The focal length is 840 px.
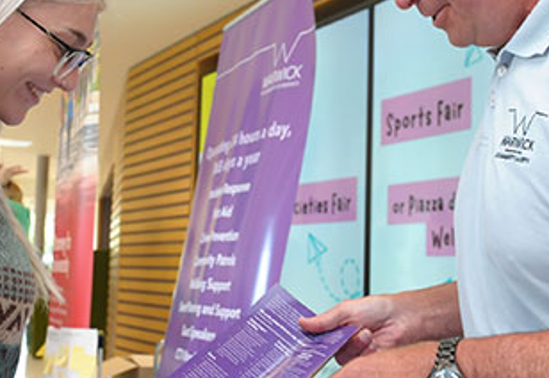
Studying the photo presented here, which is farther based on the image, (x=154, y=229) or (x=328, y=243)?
(x=154, y=229)

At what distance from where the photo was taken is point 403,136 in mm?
4855

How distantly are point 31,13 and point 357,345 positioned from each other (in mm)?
778

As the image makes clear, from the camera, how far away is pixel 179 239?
23.8 ft

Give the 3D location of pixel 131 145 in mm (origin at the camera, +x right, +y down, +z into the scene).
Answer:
(-1477, -452, 8644)

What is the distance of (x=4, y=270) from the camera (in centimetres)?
109

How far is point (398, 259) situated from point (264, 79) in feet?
7.62

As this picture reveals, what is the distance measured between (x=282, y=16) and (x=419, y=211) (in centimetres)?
222

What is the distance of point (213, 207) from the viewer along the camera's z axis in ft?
9.77

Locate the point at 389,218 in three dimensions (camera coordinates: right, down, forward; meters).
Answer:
(0.67, 0.17, 4.94)

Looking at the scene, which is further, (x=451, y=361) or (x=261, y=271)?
(x=261, y=271)

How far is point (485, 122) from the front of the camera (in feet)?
4.37

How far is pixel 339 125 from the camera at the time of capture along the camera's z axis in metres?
5.52

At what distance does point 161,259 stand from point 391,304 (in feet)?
20.4

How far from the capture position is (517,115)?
47.6 inches

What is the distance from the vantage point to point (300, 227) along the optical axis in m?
5.86

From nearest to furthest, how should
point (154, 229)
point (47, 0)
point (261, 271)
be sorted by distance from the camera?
point (47, 0) < point (261, 271) < point (154, 229)

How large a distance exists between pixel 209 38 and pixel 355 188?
252 cm

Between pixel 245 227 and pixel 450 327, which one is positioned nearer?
pixel 450 327

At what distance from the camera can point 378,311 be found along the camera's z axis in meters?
1.52

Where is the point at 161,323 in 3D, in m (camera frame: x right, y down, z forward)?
(-1.01, 1.20, 7.55)

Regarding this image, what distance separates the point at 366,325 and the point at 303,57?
1199 millimetres

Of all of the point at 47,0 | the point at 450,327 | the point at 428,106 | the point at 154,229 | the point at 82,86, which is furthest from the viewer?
the point at 154,229
